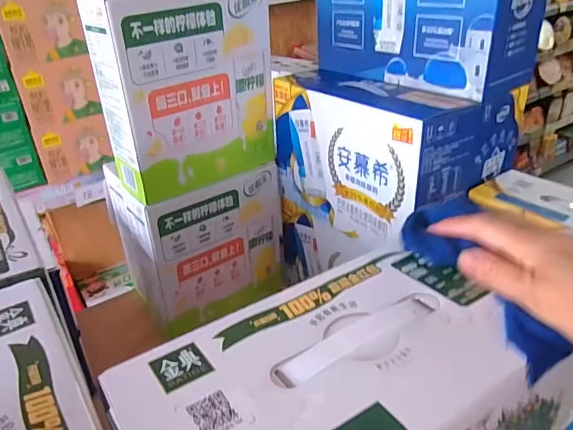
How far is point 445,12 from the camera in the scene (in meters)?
0.64

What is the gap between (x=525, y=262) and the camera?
292 millimetres

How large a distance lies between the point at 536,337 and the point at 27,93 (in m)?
1.70

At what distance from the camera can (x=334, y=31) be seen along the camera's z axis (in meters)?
0.81

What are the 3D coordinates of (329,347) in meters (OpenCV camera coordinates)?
(0.024, 0.075, 0.264)

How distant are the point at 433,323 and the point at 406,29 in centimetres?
53.6

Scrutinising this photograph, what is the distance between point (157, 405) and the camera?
22.8cm

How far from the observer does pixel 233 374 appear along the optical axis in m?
0.25

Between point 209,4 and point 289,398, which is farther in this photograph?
point 209,4

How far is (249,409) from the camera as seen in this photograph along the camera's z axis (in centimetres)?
22.5

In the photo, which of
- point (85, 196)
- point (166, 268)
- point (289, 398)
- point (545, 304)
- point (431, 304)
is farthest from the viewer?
point (85, 196)

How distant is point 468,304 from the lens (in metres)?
0.30

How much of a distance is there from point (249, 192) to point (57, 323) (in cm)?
59.4

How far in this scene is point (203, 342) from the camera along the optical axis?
27.1 centimetres

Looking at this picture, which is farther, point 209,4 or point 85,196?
point 85,196

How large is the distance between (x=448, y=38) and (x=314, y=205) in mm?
333

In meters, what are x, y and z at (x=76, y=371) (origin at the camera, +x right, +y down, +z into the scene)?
(-0.120, 0.089, 0.251)

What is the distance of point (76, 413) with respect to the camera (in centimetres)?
22.5

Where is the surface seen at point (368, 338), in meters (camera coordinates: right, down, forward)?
(0.047, 0.071, 0.269)

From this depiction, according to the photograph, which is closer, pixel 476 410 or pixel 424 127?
pixel 476 410

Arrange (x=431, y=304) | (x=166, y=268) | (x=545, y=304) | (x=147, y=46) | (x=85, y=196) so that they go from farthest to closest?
(x=85, y=196) > (x=166, y=268) > (x=147, y=46) > (x=431, y=304) > (x=545, y=304)

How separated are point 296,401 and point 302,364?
1.03 inches

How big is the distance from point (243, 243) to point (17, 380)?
25.98 inches
